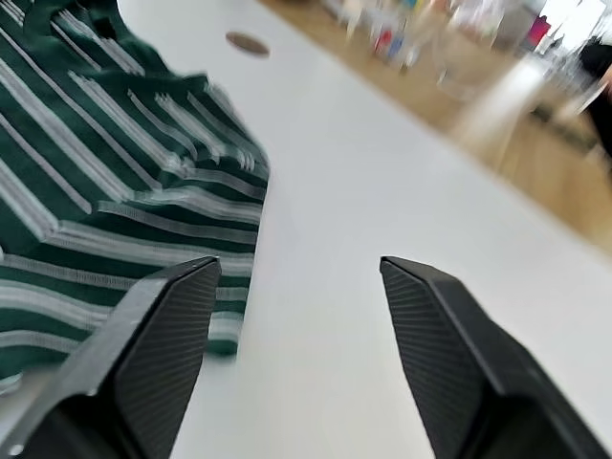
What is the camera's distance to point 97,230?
13.4 cm

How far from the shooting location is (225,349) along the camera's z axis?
0.130 meters

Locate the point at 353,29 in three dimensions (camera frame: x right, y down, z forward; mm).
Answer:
(82, -363, 486)

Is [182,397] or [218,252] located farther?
[218,252]

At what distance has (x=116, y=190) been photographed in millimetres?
156

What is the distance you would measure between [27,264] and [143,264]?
42 mm

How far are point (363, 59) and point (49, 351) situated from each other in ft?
1.546

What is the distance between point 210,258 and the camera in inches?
3.87

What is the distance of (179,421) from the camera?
0.223 feet

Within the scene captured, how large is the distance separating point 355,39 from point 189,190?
1.437 feet

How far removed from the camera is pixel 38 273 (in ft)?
0.386

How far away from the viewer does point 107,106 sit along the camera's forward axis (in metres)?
0.187

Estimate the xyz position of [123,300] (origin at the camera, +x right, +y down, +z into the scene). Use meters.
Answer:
(-0.040, 0.012, 0.065)

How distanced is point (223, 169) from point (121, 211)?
0.063 meters

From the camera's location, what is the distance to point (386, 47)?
0.458m

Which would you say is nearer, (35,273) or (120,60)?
(35,273)

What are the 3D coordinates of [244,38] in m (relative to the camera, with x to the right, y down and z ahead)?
(-0.065, -0.225, 0.315)

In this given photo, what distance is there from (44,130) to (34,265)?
91mm

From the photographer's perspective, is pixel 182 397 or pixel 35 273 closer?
pixel 182 397

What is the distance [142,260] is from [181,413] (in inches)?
3.56

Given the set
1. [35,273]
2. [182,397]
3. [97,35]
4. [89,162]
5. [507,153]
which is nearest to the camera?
[182,397]

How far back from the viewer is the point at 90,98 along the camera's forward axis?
186 millimetres

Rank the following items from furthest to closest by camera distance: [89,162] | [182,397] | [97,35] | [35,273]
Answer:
[97,35]
[89,162]
[35,273]
[182,397]
